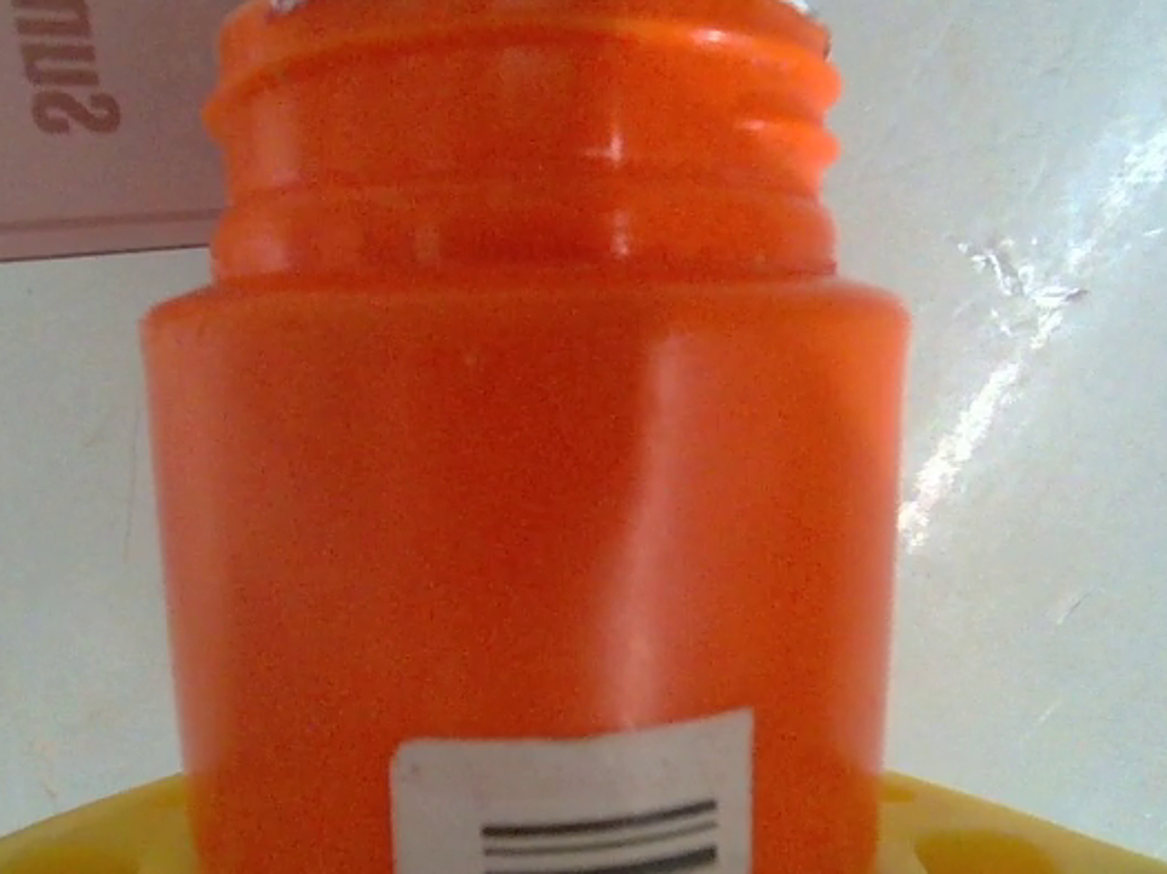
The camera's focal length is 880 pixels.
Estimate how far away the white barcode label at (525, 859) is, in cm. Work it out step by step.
True size ~ 2.3 cm
Endpoints: (396, 859), (751, 859)
Size in the image = 751 - 396 = 355 px
Depth = focal length * true size / size in the image = 880 * 2.3 / 355 = 5.7 cm
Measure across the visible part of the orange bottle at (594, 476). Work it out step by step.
True size ~ 5.2 cm
Endpoints: (158, 476), (895, 476)
Size in the image = 895 - 158 = 737 px
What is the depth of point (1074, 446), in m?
0.109
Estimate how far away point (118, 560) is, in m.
0.131
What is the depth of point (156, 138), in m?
0.075
